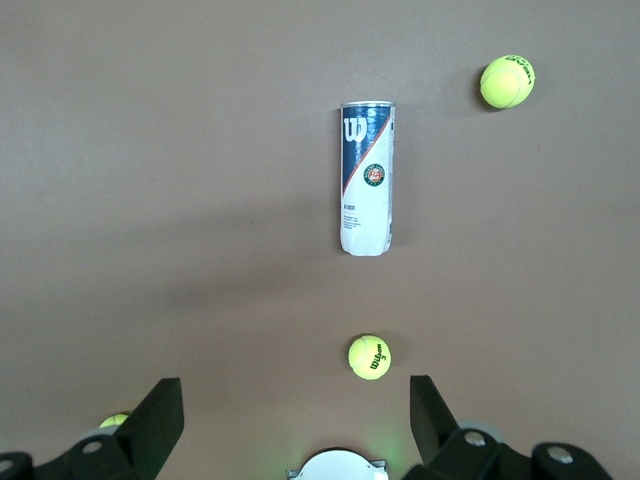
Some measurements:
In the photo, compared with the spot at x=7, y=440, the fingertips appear higher.
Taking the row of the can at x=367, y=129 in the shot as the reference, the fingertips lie below it.
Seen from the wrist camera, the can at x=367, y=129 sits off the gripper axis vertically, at 165 mm up.
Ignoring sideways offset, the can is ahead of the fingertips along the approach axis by 360 mm.
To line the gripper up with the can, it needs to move 73 mm right.
